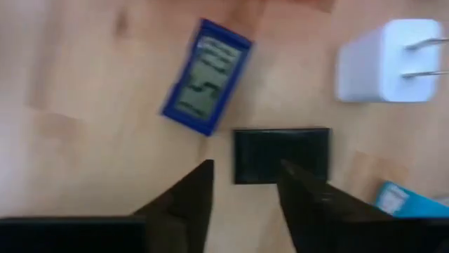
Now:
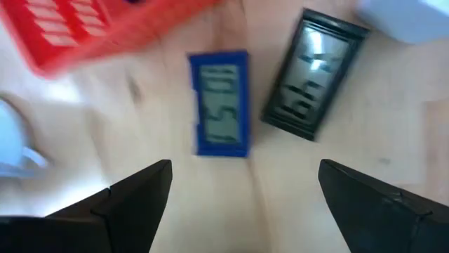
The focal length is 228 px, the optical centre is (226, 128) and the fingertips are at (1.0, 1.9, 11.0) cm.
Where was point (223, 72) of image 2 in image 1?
[223, 51]
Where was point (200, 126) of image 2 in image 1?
[178, 89]
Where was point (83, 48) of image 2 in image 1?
out of view
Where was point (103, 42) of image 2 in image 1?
out of view
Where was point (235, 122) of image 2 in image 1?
[213, 101]
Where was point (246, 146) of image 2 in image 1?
[213, 125]
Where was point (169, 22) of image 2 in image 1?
out of view
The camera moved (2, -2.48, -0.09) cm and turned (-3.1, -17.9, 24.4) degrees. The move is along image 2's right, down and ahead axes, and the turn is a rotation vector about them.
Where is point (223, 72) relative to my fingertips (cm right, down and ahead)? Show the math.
In image 1: (223, 51)
Lens distortion: small
Corrected for the turn = (223, 51) rotated by (3.1, 17.9, -24.4) degrees = (258, 29)
Shift in y = 29 - 72 = -43 px
Pixels from centre = 29 - 128 = -99 px
Depth = (focal length * move down - pixels from centre * move ahead) / shift = (228 * (-2.48) - (-99) * (-0.09)) / (-43) = (-565.44 - 8.91) / (-43) = -574.35 / (-43) = 13.4 cm
Right of the camera = (x - centre x) * depth / focal length = (223 - 226) * 13.4 / 228 = -0.2 cm
Down from the camera = (y - centre y) * depth / focal length = (72 - 128) * 13.4 / 228 = -3.3 cm
From the fingertips = (right, down, depth) - fingertips = (-0.2, -3.3, 13.4) - (1.0, 1.9, 11.0) = (-1.2, -5.2, 2.4) cm
Would the fingertips close on that exact spot? no
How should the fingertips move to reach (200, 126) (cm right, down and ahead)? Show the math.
In image 1: (178, 89)
Lens distortion: small
Corrected for the turn = (178, 89) rotated by (3.1, 17.9, -24.4) degrees = (234, 86)
Shift in y = 86 - 126 = -40 px
Pixels from centre = 86 - 128 = -42 px
Depth = (focal length * move down - pixels from centre * move ahead) / shift = (228 * (-2.48) - (-42) * (-0.09)) / (-40) = (-565.44 - 3.78) / (-40) = -569.22 / (-40) = 14.2 cm
Right of the camera = (x - centre x) * depth / focal length = (200 - 226) * 14.2 / 228 = -1.6 cm
Down from the camera = (y - centre y) * depth / focal length = (126 - 128) * 14.2 / 228 = -0.1 cm
From the fingertips = (right, down, depth) - fingertips = (-1.6, -0.1, 14.2) - (1.0, 1.9, 11.0) = (-2.6, -2.0, 3.2) cm
Would the fingertips close on that exact spot? no
